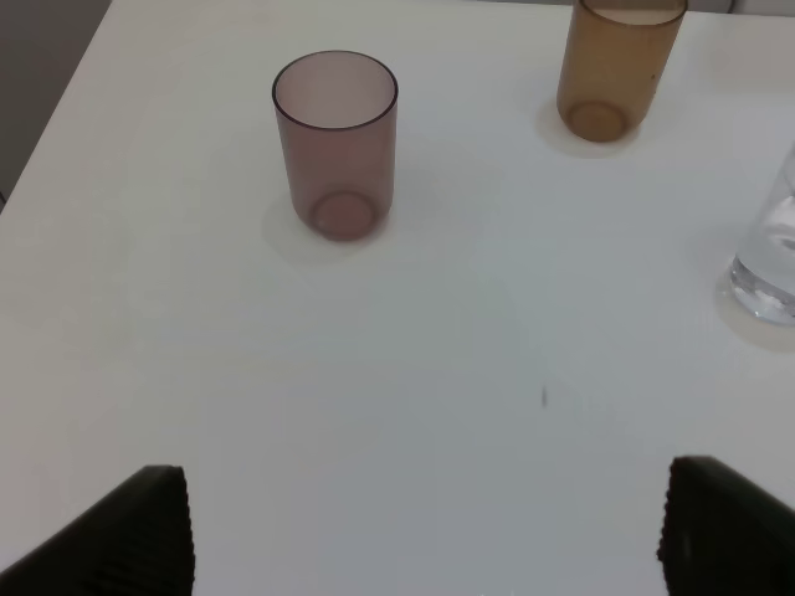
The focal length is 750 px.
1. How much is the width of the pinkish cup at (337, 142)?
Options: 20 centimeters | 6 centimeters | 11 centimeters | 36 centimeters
6 centimeters
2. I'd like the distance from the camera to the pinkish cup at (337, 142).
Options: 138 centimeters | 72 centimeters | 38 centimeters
38 centimeters
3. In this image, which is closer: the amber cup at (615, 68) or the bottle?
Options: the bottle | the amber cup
the bottle
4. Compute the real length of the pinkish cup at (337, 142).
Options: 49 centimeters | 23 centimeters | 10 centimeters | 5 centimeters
10 centimeters
